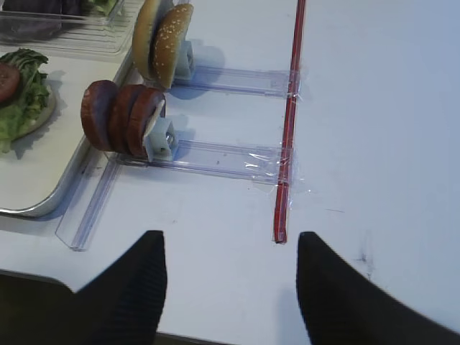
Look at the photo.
Question: Is the tray at pixel x=96, y=32 right of the gripper or left of it?
Answer: Left.

Question: up or down, gripper frame, gripper line to the tray at pixel x=96, y=32, how far
(Unit: meters)
Answer: Up 0.06 meters.

Question: How far do the fingertips need to slide left or right to match up with the long red strip at pixel x=280, y=233? (Unit: meters)
Answer: Right 0.04 meters.

Question: Tell me the distance from the viewpoint to the long red strip at pixel x=280, y=233. (Unit: meters)
Answer: 0.30 meters.

